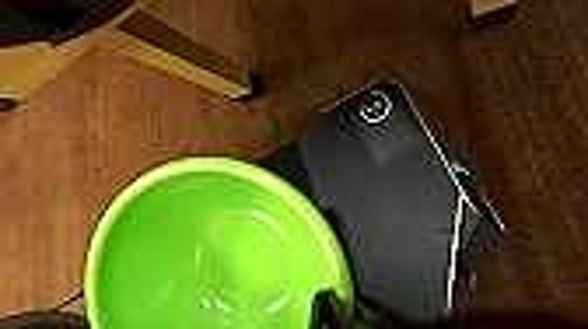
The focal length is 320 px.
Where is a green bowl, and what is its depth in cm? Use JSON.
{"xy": [215, 253], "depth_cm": 17.2}
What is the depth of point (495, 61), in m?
0.702
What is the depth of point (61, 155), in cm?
178.3
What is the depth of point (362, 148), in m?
0.556
